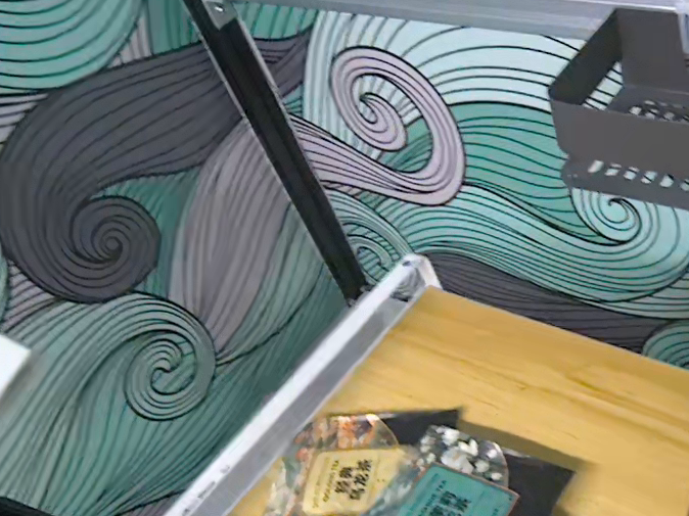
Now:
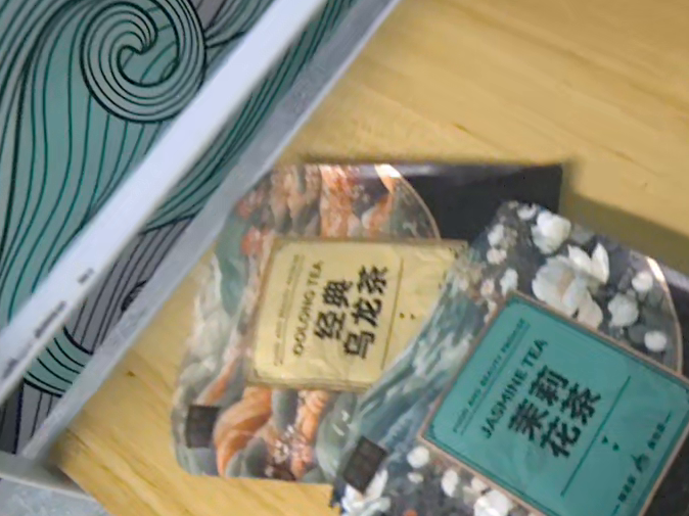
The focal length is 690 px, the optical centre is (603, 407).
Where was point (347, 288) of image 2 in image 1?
[351, 470]
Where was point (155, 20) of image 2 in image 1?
[183, 350]
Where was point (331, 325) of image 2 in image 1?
[344, 486]
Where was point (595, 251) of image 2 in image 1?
[471, 443]
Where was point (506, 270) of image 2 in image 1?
[429, 454]
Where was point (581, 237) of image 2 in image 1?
[464, 438]
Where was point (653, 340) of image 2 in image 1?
[495, 476]
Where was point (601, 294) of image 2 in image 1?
[473, 460]
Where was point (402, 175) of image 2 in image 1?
[379, 418]
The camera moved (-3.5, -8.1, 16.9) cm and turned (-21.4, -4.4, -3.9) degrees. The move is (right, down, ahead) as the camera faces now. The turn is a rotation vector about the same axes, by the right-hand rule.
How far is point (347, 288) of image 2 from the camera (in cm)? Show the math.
Match in image 1: (351, 470)
Lens distortion: small, but non-square pixels can throw off triangulation
Depth ≈ 16.6 cm
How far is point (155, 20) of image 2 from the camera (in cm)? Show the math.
Match in image 1: (183, 350)
Lens distortion: small, but non-square pixels can throw off triangulation
Depth ≈ 57.1 cm
